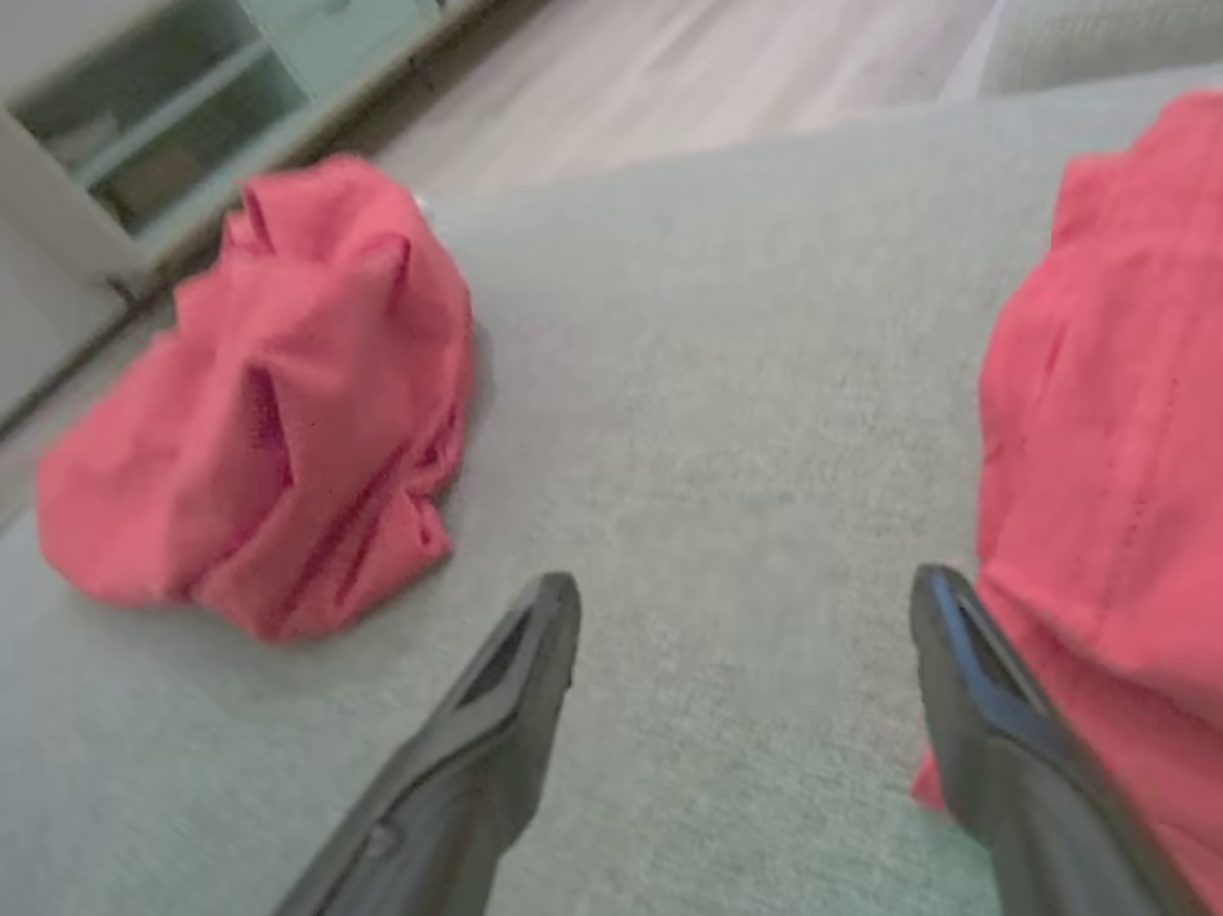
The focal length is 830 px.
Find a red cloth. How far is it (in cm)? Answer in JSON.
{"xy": [244, 478], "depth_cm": 20.9}
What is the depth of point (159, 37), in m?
1.707
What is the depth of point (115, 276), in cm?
170.3
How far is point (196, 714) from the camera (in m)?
0.246
